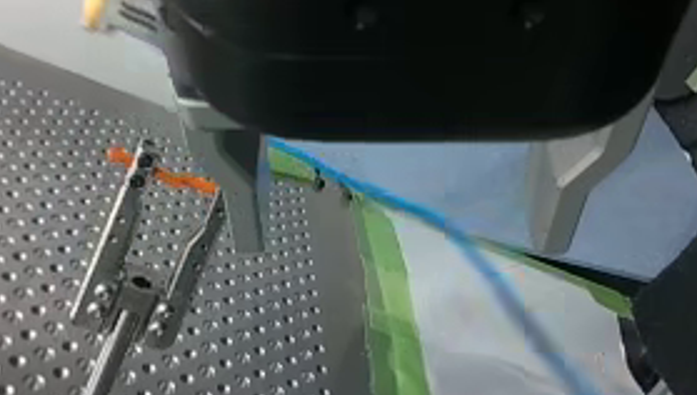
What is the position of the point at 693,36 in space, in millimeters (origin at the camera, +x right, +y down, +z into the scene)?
(497, -232, 1102)

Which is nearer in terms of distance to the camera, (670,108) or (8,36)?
(8,36)

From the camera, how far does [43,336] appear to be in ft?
1.222

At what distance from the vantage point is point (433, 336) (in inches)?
21.67

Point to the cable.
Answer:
(478,258)

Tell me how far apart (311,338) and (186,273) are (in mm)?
253

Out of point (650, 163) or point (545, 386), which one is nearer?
point (545, 386)

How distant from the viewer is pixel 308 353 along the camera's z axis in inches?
18.12

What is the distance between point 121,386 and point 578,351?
0.446m

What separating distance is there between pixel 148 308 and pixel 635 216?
79.1cm

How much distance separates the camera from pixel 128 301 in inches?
9.10

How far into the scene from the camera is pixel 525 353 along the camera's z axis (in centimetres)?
61.0

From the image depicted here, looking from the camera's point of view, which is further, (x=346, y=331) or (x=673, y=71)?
(x=673, y=71)

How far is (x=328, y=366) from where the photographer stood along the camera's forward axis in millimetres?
457

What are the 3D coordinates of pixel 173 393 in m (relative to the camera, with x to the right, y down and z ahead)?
(-0.087, 0.098, 0.379)

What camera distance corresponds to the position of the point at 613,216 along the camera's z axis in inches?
35.30

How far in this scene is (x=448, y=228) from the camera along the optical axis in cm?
76.7

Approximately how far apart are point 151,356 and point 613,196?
2.267ft
